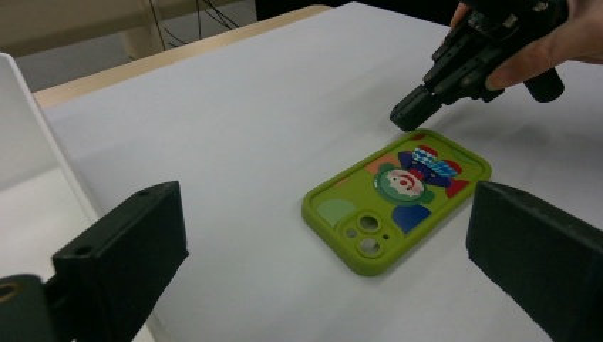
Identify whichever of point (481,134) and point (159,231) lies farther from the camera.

point (481,134)

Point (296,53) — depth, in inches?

17.5

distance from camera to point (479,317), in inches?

7.0

